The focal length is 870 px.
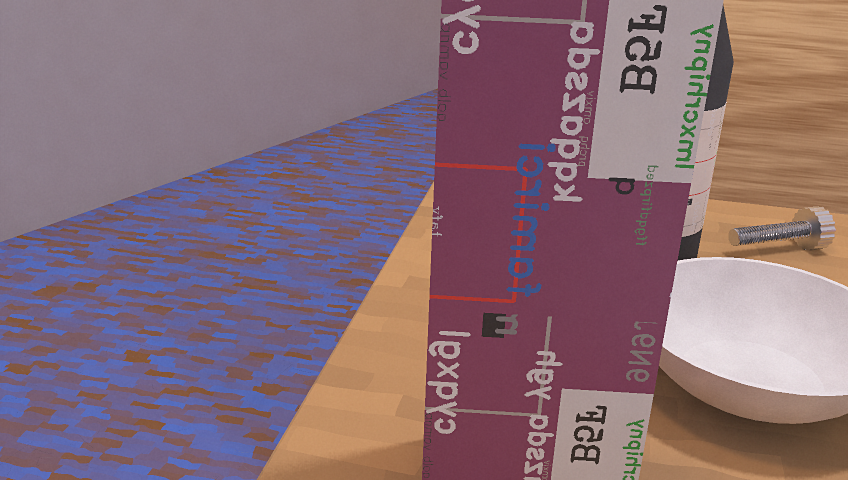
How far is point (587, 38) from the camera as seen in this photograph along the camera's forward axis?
24.1 cm

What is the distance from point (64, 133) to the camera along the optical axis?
2.601m

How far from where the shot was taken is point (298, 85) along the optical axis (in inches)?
132.35

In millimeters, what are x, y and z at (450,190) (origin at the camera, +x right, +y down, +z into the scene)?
(8, -15, 263)

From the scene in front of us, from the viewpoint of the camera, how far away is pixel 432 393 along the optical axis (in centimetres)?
29.5

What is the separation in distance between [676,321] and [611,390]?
0.192 meters

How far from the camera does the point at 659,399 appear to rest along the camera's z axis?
0.427 metres

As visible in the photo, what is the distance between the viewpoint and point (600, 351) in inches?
11.17

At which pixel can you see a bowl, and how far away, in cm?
[758, 339], 47.0 cm

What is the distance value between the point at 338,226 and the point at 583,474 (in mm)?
2423

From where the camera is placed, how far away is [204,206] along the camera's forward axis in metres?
2.808

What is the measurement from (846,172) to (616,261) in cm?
61.6

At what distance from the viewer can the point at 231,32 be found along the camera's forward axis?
9.894 feet

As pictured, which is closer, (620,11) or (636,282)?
(620,11)

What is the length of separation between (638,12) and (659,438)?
0.228 m

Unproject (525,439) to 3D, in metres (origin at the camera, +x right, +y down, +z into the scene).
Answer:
(0.035, 0.069, 0.301)

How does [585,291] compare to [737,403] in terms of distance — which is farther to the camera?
[737,403]

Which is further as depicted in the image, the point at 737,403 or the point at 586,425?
the point at 737,403
